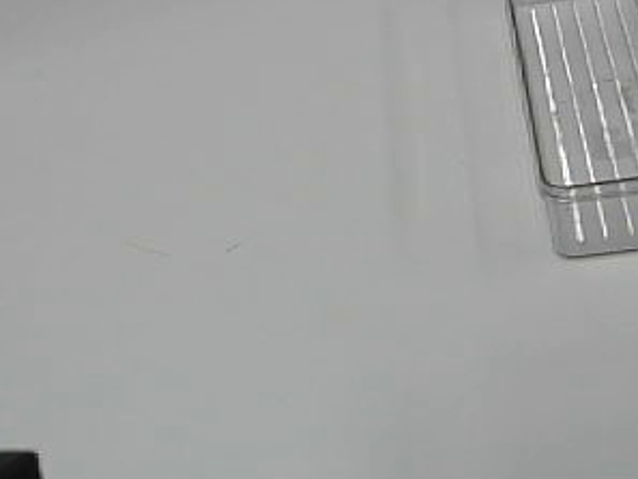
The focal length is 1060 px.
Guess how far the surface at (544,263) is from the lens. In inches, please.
17.5 inches.
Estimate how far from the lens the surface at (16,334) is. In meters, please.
0.471 meters.
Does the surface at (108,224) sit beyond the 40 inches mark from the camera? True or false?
False.
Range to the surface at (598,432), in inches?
15.2 inches.
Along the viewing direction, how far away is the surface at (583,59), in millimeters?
521 millimeters.
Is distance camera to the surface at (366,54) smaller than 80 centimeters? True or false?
True.
